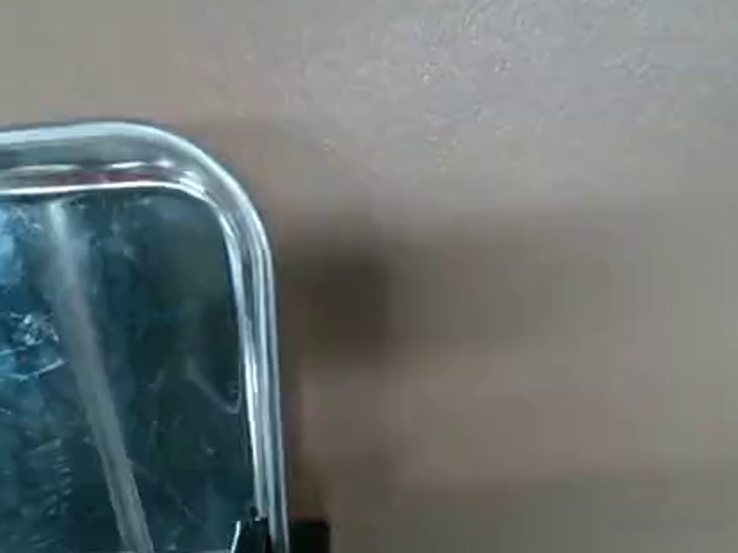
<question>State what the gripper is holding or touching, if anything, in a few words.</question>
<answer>Nothing that can be clearly seen</answer>
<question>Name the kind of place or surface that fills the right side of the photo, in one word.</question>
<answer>Surface</answer>
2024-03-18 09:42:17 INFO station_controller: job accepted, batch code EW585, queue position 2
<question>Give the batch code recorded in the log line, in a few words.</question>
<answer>Batch code EW585</answer>
<question>How far is the metal tray near (173, 359) from the spot at pixel (500, 389)? Answer in centimeters.</question>
<answer>7.0cm</answer>
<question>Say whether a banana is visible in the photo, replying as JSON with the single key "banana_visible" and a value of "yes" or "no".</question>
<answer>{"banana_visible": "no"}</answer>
